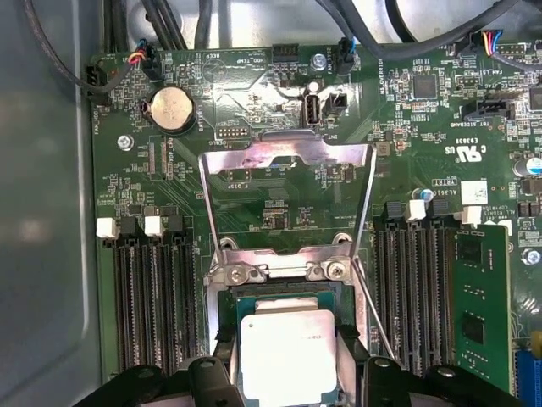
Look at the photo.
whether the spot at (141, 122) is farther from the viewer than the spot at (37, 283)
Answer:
yes
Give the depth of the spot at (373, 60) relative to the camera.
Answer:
about 6.5 inches
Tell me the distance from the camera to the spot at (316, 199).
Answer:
about 6.4 inches
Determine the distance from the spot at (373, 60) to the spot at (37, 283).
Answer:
about 6.9 inches
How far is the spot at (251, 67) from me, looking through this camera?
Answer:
about 6.4 inches
